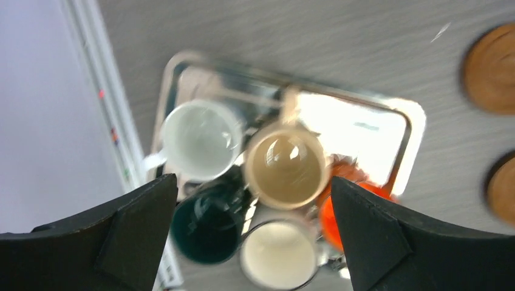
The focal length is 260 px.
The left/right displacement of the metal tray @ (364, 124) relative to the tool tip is 14.6 cm right.
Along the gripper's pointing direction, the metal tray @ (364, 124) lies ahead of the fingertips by 16.6 cm.
